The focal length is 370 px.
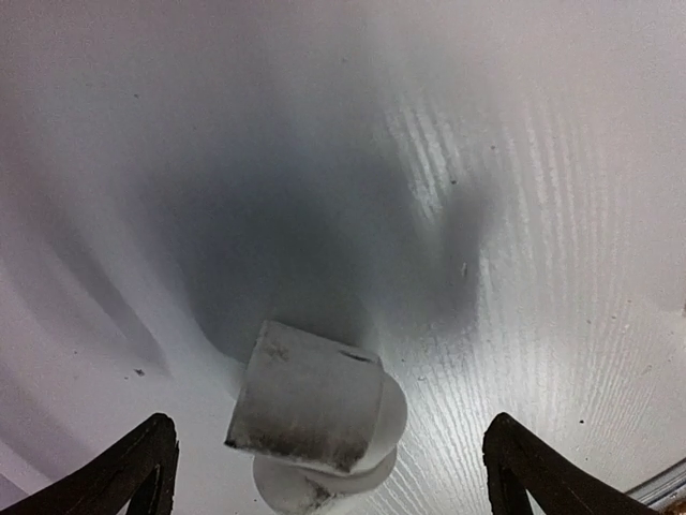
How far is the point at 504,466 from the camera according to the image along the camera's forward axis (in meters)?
0.075

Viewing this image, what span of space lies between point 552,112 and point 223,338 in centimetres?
10.3

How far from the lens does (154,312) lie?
9.6 cm

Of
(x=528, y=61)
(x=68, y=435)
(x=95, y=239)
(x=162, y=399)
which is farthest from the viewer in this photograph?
(x=68, y=435)

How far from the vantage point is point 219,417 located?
0.123 metres

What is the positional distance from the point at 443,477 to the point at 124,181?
0.181m

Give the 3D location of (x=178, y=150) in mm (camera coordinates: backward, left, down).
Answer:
(-72, 34, -22)

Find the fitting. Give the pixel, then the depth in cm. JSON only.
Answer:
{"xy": [316, 424], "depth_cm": 7.2}

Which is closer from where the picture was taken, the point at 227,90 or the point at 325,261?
the point at 227,90

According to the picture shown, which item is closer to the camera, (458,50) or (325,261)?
(458,50)

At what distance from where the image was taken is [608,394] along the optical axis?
0.122 m

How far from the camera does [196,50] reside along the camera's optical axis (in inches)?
2.42

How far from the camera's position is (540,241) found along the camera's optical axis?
0.083 meters

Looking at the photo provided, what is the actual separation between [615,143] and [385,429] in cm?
8.9

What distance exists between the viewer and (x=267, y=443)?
0.226 feet

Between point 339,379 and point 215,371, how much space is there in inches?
2.02

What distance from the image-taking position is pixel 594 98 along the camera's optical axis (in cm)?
6.4

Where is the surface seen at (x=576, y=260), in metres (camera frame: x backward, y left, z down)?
(-0.086, -0.067, 0.002)
